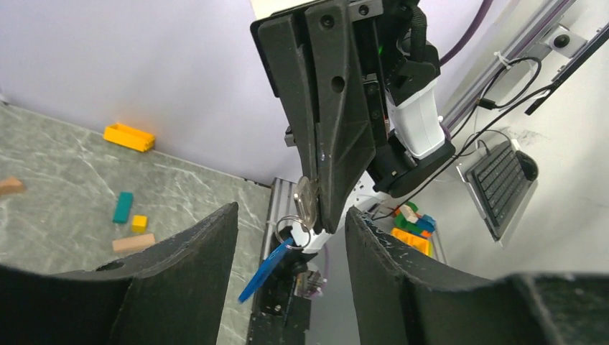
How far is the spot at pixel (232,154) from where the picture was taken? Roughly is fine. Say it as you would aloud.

Eighty-six centimetres

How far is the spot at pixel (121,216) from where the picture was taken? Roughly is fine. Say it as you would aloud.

Sixty-five centimetres

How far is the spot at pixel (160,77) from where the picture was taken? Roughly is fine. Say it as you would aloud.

Seventy-one centimetres

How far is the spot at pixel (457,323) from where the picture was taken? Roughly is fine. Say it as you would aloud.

Five centimetres

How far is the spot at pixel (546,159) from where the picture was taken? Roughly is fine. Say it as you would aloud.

One hundred four centimetres

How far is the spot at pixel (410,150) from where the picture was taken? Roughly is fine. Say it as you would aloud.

Forty-seven centimetres

